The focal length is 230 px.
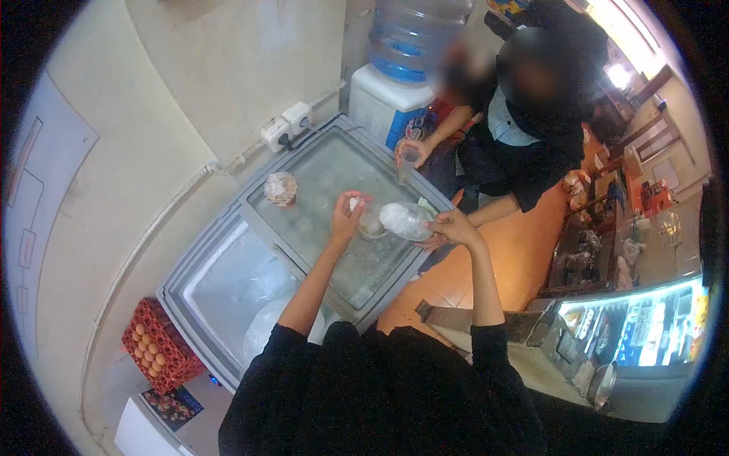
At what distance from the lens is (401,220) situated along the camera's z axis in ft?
1.79

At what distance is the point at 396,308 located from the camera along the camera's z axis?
1.40m

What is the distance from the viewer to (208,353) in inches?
20.46

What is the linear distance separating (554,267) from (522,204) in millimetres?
1611

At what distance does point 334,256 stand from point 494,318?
1.170 ft

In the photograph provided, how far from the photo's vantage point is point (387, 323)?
1352mm

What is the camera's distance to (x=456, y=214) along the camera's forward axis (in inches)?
18.49

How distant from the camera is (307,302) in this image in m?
0.44

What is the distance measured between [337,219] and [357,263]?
0.575 feet

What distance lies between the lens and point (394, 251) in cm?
66.4

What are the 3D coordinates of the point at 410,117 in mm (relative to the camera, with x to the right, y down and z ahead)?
(177, -428, 771)

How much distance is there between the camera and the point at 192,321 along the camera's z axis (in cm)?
55.9

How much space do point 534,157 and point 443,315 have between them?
1.14m

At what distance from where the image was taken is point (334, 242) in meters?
0.50

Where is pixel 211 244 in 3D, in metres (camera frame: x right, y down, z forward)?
(-0.479, 0.036, 0.630)

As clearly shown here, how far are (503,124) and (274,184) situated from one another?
0.62 metres

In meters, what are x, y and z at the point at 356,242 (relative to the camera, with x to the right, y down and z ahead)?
(-0.017, 0.025, 0.655)

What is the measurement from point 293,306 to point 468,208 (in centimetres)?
75.7
